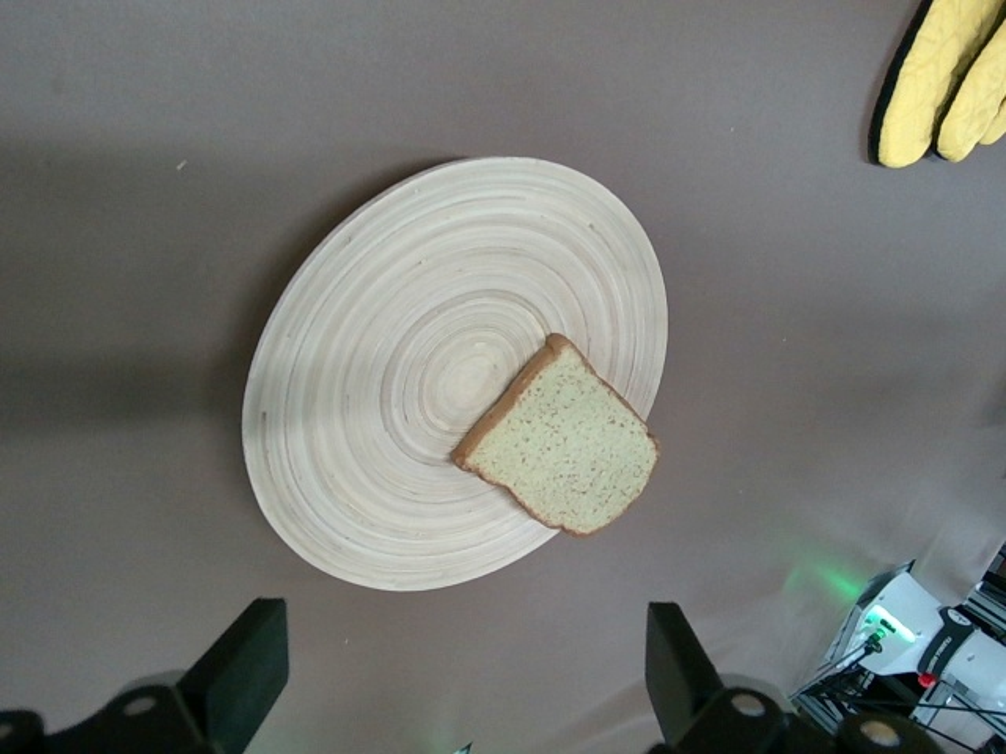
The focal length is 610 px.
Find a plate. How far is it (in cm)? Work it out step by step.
Pixel: (417, 310)
Endpoints: (306, 558), (596, 182)
Apparent size = sqrt((596 - 306)**2 + (558 - 182)**2) = 475 px
Actual size ~ 28.9 cm
Depth = focal length * actual size / apparent size = 610 * 28.9 / 475 = 37.1 cm
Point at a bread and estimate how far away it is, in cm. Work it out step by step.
Pixel: (560, 440)
Endpoints: (520, 503), (614, 391)
Apparent size = sqrt((614 - 520)**2 + (503 - 391)**2) = 146 px
Actual size ~ 10.7 cm
Depth = focal length * actual size / apparent size = 610 * 10.7 / 146 = 44.7 cm
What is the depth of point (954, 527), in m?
1.245
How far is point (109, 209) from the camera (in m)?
0.277
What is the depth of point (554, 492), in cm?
45.4
